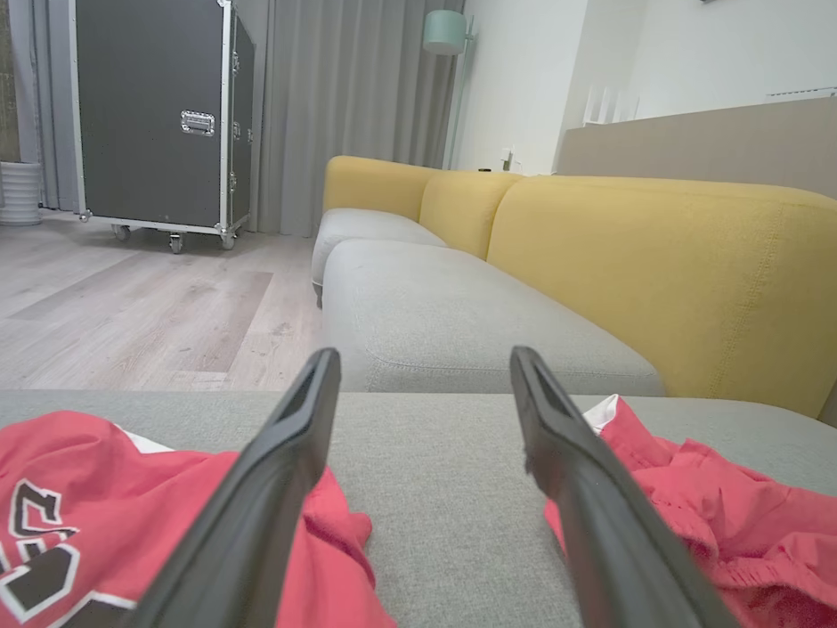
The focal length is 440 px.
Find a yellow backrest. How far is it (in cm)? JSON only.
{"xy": [720, 270], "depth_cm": 72.5}
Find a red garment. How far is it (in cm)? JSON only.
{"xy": [48, 524], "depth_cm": 19.1}
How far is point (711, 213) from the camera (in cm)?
76.8
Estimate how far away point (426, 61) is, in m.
3.303
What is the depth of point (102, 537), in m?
0.170
